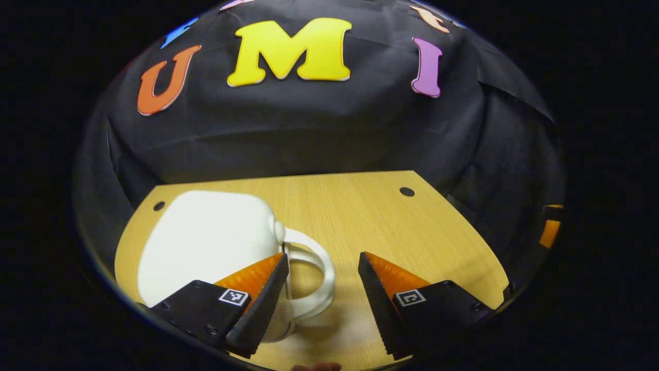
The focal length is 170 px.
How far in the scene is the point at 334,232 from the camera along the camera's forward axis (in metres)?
0.355

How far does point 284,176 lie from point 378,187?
1.036 ft

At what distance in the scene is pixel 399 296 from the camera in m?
0.065

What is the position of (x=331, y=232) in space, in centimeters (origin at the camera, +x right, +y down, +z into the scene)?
(0.5, 11.6, 35.5)

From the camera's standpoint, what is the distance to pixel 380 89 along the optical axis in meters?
0.396

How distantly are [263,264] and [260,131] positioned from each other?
428 mm

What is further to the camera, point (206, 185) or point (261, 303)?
point (206, 185)

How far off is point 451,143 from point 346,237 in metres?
0.646

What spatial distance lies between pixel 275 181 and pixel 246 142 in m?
0.170

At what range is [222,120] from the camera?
1.222 ft

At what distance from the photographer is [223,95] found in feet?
1.064

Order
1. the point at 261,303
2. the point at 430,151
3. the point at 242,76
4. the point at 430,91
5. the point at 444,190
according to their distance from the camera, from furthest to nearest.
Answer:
the point at 444,190
the point at 430,151
the point at 430,91
the point at 242,76
the point at 261,303

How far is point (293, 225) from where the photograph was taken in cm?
36.7

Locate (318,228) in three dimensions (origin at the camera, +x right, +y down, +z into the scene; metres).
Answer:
(-0.023, 0.107, 0.363)

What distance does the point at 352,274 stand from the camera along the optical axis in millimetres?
265

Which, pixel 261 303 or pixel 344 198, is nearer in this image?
pixel 261 303

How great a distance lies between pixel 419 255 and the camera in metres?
0.295
